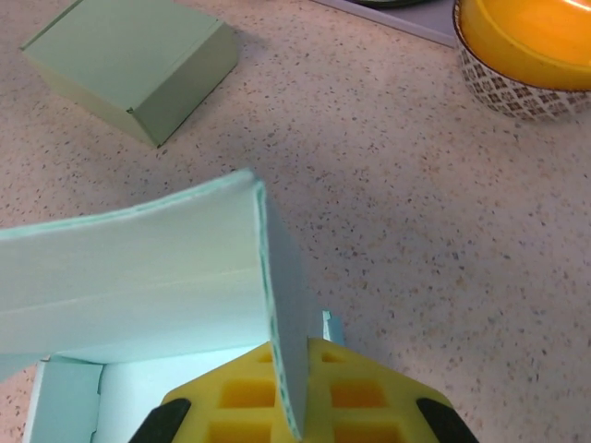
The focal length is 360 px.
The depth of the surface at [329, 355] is 80 mm.
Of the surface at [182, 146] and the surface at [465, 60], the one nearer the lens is the surface at [465, 60].
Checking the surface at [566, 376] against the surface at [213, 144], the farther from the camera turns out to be the surface at [213, 144].
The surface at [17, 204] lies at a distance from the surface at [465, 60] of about 338 mm.
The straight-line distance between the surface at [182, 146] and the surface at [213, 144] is 26 mm.
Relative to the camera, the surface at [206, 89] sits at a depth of 294 mm.
